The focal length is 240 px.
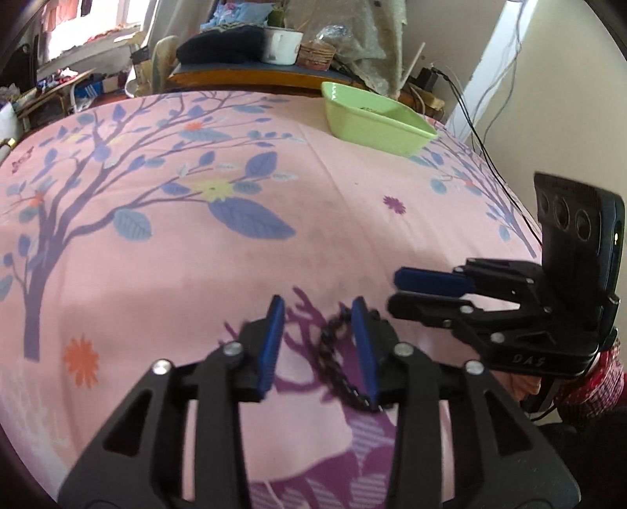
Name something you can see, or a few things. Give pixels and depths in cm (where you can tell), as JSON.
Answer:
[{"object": "chain", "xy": [333, 352]}, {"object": "smooth green bowl", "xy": [372, 129], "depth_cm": 28.4}, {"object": "bed", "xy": [195, 274], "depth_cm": 13.9}]

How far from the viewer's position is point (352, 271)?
0.567 feet

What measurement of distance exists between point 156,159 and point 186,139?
0.049m

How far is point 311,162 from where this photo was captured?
24.7cm

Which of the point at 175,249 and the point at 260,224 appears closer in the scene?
the point at 175,249

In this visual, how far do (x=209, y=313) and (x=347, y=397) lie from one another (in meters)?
0.093

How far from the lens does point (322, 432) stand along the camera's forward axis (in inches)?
4.04

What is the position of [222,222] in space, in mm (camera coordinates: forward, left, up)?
(169, 70, 18)

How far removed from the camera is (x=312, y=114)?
13.52 inches

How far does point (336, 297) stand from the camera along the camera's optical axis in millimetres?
157

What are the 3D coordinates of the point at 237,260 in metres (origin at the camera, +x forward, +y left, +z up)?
(0.154, 0.053, -0.008)

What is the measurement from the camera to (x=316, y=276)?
0.533ft

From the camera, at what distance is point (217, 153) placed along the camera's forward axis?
0.220 m

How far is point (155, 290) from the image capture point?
0.407 ft

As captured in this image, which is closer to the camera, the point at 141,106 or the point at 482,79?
the point at 141,106

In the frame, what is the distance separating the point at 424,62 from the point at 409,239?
70.2 cm

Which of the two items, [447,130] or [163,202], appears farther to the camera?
[447,130]

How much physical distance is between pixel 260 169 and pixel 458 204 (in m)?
0.254
